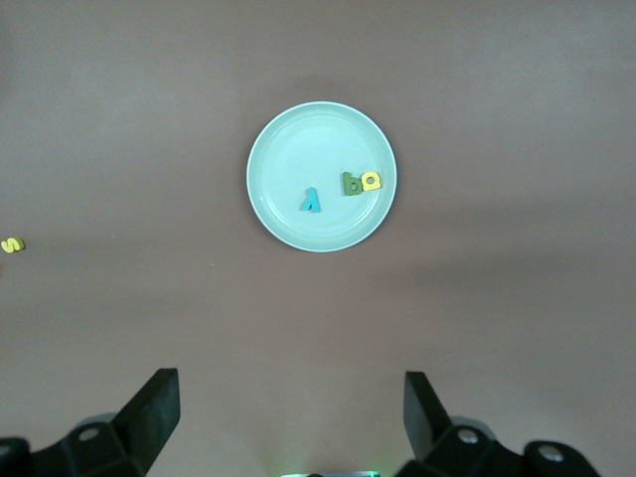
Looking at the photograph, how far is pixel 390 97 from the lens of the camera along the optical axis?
50.5 cm

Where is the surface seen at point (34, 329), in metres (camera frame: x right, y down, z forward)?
(-0.444, 0.139, 0.591)

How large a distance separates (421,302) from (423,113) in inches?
10.67

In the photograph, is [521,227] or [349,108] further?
[521,227]

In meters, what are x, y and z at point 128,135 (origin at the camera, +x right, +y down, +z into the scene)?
(-0.260, -0.141, 0.517)

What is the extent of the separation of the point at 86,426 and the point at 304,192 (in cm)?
43.9

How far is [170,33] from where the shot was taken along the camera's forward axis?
485 mm

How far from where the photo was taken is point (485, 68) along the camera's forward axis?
19.49 inches

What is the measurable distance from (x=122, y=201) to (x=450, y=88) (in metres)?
0.474

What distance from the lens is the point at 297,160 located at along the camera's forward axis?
1.707 feet

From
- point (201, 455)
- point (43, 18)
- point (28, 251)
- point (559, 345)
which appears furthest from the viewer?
point (201, 455)

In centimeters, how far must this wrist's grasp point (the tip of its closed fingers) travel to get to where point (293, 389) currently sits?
48.9

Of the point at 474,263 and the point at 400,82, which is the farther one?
the point at 474,263

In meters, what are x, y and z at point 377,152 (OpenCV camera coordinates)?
(0.075, -0.116, 0.510)

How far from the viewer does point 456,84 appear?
1.641ft

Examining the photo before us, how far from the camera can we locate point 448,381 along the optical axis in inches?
24.07

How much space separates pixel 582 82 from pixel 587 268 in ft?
0.859

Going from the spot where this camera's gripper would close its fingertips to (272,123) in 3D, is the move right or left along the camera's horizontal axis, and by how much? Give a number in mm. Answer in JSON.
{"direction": "left", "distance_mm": 50}

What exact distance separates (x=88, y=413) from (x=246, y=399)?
0.870 feet

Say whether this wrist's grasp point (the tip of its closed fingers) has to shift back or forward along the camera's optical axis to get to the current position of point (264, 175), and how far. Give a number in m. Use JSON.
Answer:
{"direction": "forward", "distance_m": 0.356}

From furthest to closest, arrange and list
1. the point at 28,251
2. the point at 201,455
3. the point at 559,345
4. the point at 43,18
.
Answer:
the point at 201,455 → the point at 559,345 → the point at 28,251 → the point at 43,18

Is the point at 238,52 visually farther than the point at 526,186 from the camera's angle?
No

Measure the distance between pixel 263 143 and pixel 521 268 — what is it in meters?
0.411

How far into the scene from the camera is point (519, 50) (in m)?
0.490

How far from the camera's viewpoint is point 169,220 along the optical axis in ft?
1.794

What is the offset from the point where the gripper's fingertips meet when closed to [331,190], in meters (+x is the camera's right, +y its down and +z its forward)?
(0.026, -0.128, 0.367)

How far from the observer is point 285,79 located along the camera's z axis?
0.499 m
